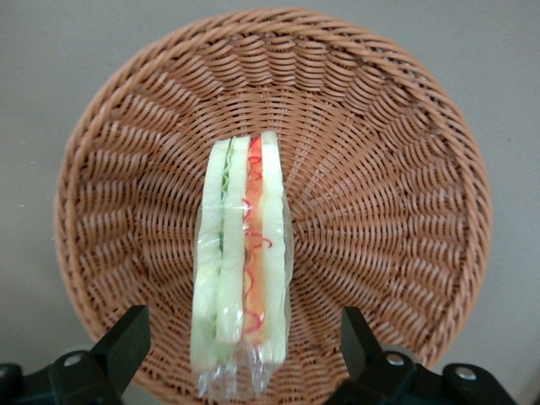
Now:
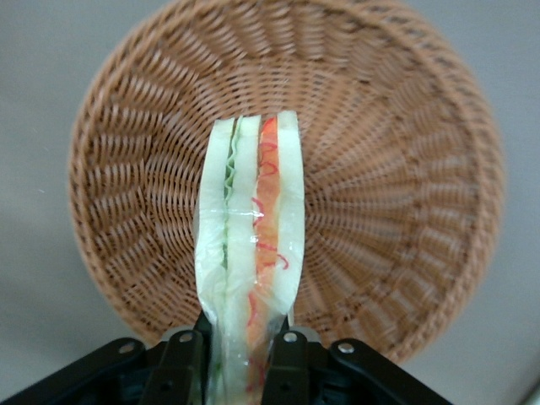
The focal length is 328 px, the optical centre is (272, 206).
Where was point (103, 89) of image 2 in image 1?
[105, 106]
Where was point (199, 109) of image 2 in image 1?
[198, 131]
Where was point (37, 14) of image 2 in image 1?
[41, 31]
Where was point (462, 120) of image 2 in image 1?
[452, 155]
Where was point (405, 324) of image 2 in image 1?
hidden
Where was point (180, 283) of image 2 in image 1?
[164, 308]
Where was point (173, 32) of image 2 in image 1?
[181, 56]
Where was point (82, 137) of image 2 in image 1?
[77, 152]
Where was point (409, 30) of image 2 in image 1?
[405, 70]
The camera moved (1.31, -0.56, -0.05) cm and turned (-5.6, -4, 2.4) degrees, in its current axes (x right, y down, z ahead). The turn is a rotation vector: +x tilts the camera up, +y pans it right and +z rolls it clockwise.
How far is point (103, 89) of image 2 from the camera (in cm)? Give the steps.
In image 1: (105, 106)
Lens distortion: small
With the camera's turn undone = (105, 106) rotated by (5.6, 4, -2.4) degrees = (123, 81)
Shift in x = 123 - 103 = 20 px
Pixels from centre = 123 - 272 = -149 px
Depth = (focal length * move right - pixels from centre * move ahead) / shift = (328 * 1.31 - (-149) * (-0.05)) / 20 = (429.68 - 7.45) / 20 = 422.23 / 20 = 21.1 cm
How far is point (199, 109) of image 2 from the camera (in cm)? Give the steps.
In image 1: (198, 131)
Lens distortion: small
With the camera's turn undone = (198, 131) rotated by (5.6, 4, -2.4) degrees = (216, 100)
Shift in x = 216 - 199 = 17 px
Pixels from centre = 216 - 272 = -56 px
Depth = (focal length * move right - pixels from centre * move ahead) / shift = (328 * 1.31 - (-56) * (-0.05)) / 17 = (429.68 - 2.8) / 17 = 426.88 / 17 = 25.1 cm
